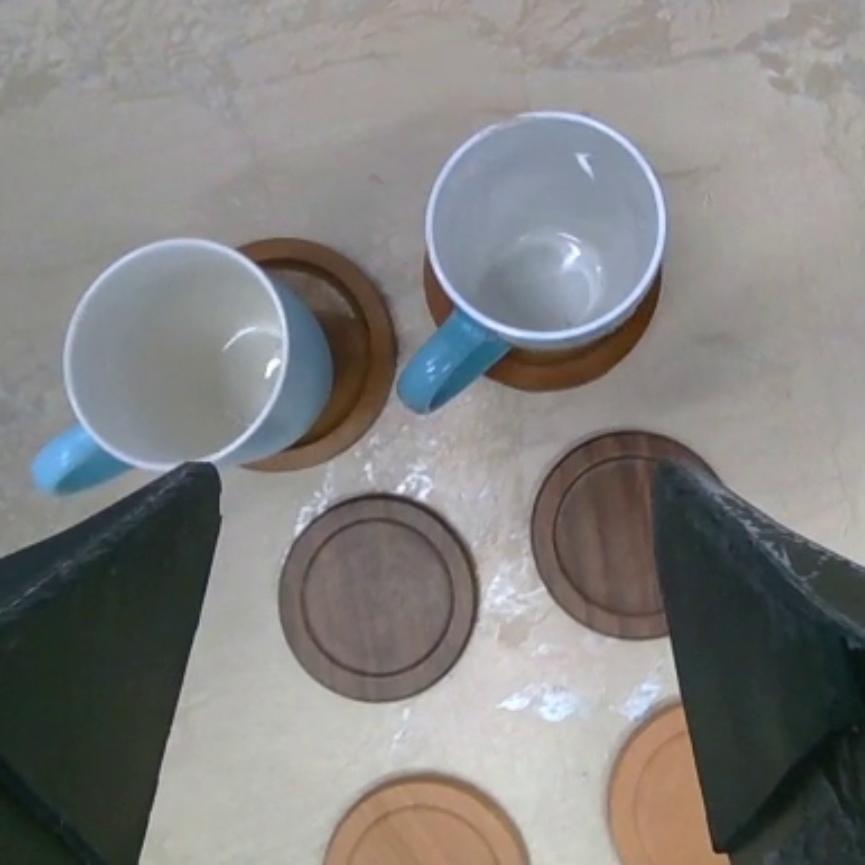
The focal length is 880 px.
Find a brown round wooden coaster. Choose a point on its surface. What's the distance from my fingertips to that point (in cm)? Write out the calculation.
Where the fingertips would meet: at (433, 481), depth ≈ 14.8 cm
Brown round wooden coaster: at (377, 574), depth ≈ 39.2 cm
Ahead = object depth - fingertip depth = 39.2 - 14.8 = 24.4 cm
Right of the fingertips ≈ -3.9 cm
Down from the fingertips ≈ 8.3 cm
Total distance = √(ahead² + right² + down²) = √(24.4² + (-3.9)² + 8.3²) = 26.1 cm
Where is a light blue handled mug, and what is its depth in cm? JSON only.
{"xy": [547, 205], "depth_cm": 38.3}
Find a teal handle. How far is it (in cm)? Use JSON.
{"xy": [70, 467], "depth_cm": 31.2}
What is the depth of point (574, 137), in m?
0.315
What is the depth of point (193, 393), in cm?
38.8
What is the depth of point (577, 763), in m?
0.377
